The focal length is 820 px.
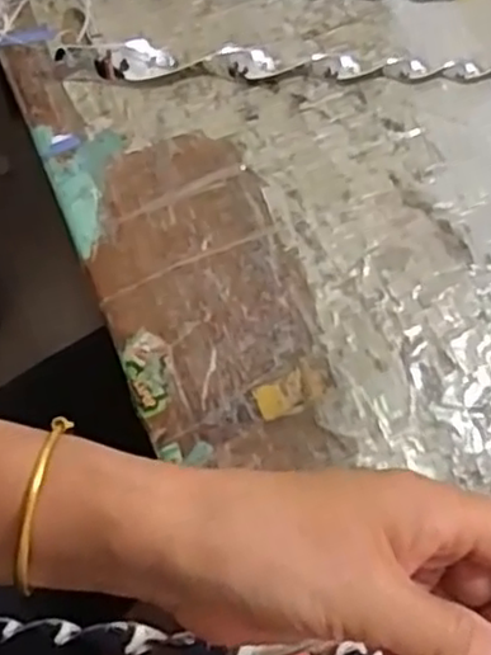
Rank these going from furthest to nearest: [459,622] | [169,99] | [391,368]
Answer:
[169,99], [391,368], [459,622]

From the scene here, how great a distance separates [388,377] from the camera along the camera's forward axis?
44.8cm

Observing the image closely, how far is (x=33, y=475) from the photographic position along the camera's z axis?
0.280 m

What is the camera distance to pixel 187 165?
0.481 m

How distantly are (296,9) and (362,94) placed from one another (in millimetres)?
76

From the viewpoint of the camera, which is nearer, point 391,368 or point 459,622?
point 459,622

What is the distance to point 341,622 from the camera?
0.249 metres

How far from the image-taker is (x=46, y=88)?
491mm

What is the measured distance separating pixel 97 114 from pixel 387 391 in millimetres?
236

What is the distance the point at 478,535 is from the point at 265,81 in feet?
1.059

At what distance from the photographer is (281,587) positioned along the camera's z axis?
0.822 ft

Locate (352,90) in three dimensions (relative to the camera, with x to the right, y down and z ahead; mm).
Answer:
(67, -149, 502)

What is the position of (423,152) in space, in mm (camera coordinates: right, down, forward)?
(108, -107, 492)

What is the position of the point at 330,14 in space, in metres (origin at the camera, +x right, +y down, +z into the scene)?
(0.056, -0.206, 0.519)

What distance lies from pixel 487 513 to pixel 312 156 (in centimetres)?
27.0

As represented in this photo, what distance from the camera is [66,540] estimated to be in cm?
27.2

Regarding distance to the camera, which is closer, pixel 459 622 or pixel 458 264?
pixel 459 622

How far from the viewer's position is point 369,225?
47.7cm

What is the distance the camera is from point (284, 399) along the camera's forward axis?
0.441 metres

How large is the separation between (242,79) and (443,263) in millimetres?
167

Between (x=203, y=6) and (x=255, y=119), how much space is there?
0.300 feet

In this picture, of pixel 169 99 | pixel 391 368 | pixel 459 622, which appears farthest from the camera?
pixel 169 99
